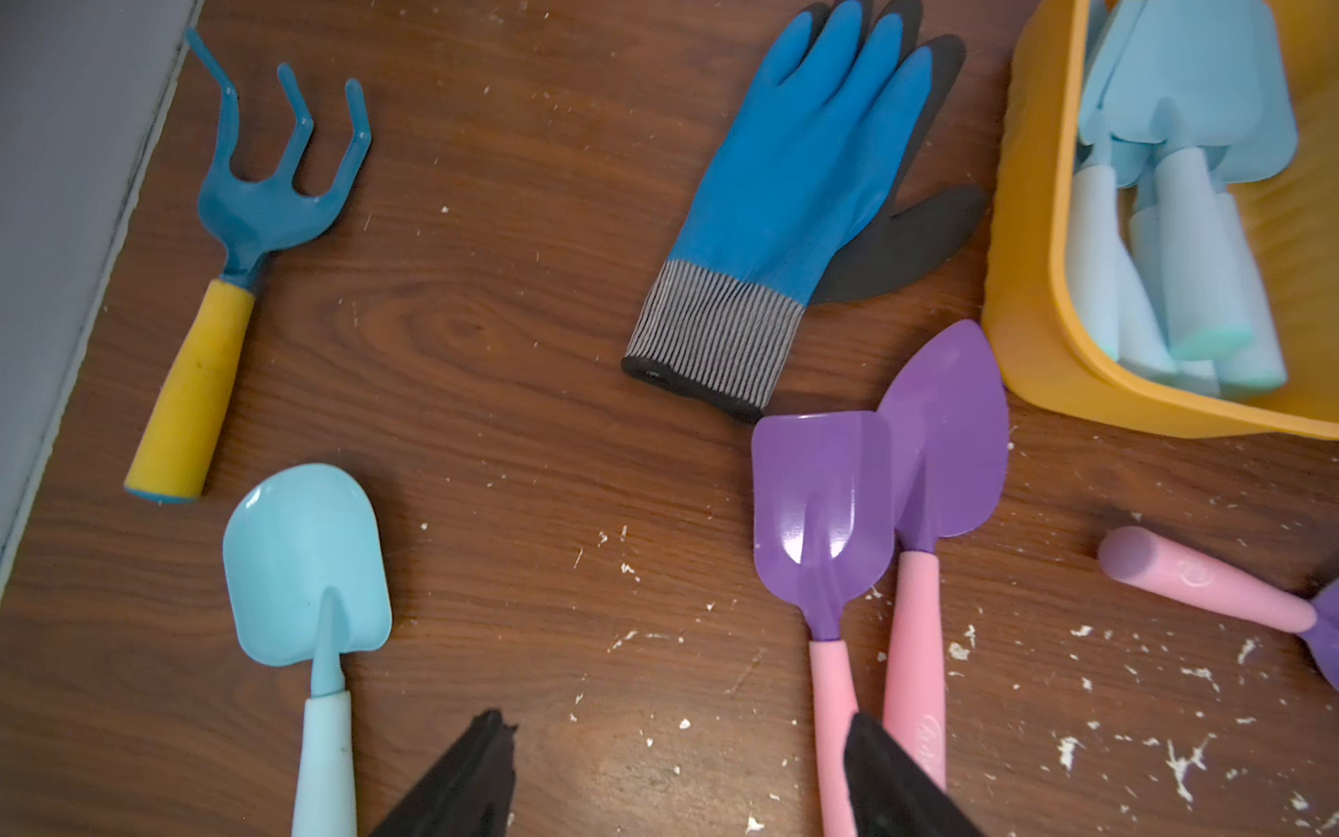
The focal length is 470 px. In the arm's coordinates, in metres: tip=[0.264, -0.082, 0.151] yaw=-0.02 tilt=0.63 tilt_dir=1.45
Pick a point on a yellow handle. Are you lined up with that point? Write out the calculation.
Yellow handle: at (178, 440)
Spot straight below the gripper: (650, 608)
Error right in the picture ≈ -0.225 m
Error up in the picture ≈ 0.077 m
Picture right, in the arm's axes = (cos(yaw), sin(yaw)) = (cos(-0.02), sin(-0.02)) = (1.000, -0.020)
Picture up, in the arm's axes = (-sin(yaw), cos(yaw)) = (0.020, 1.000)
Move = error right * picture right + error up * picture up = -0.225 * (1.000, -0.020) + 0.077 * (0.020, 1.000) = (-0.223, 0.082) m
Goal = tip + move = (0.264, -0.082) + (-0.223, 0.082) = (0.041, 0.000) m
Distance to move = sqrt((-0.223)^2 + 0.082^2) = 0.238 m
Lined up (within 0.02 m)? 0.238 >= 0.02, so no
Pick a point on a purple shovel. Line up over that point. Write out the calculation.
Purple shovel: at (820, 457)
Spot straight below the gripper: (650, 608)
Error right in the picture ≈ 0.079 m
Error up in the picture ≈ 0.068 m
Picture right, in the arm's axes = (cos(yaw), sin(yaw)) = (cos(-0.02), sin(-0.02)) = (1.000, -0.020)
Picture up, in the arm's axes = (-sin(yaw), cos(yaw)) = (0.020, 1.000)
Move = error right * picture right + error up * picture up = 0.079 * (1.000, -0.020) + 0.068 * (0.020, 1.000) = (0.080, 0.066) m
Goal = tip + move = (0.264, -0.082) + (0.080, 0.066) = (0.344, -0.016) m
Distance to move = sqrt(0.080^2 + 0.066^2) = 0.104 m
Already lined up (within 0.02 m)? 0.104 >= 0.02, so no
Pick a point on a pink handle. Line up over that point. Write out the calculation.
Pink handle: at (913, 692)
Spot straight below the gripper: (650, 608)
Error right in the picture ≈ 0.114 m
Error up in the picture ≈ -0.030 m
Picture right, in the arm's axes = (cos(yaw), sin(yaw)) = (cos(-0.02), sin(-0.02)) = (1.000, -0.020)
Picture up, in the arm's axes = (-sin(yaw), cos(yaw)) = (0.020, 1.000)
Move = error right * picture right + error up * picture up = 0.114 * (1.000, -0.020) + (-0.030) * (0.020, 1.000) = (0.113, -0.032) m
Goal = tip + move = (0.264, -0.082) + (0.113, -0.032) = (0.377, -0.114) m
Distance to move = sqrt(0.113^2 + (-0.032)^2) = 0.117 m
Already lined up (within 0.02 m)? 0.117 >= 0.02, so no
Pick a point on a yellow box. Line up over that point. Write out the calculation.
Yellow box: at (1057, 370)
Spot straight below the gripper: (650, 608)
Error right in the picture ≈ 0.180 m
Error up in the picture ≈ 0.102 m
Picture right, in the arm's axes = (cos(yaw), sin(yaw)) = (cos(-0.02), sin(-0.02)) = (1.000, -0.020)
Picture up, in the arm's axes = (-sin(yaw), cos(yaw)) = (0.020, 1.000)
Move = error right * picture right + error up * picture up = 0.180 * (1.000, -0.020) + 0.102 * (0.020, 1.000) = (0.182, 0.098) m
Goal = tip + move = (0.264, -0.082) + (0.182, 0.098) = (0.446, 0.016) m
Distance to move = sqrt(0.182^2 + 0.098^2) = 0.207 m
Already lined up (within 0.02 m)? 0.207 >= 0.02, so no
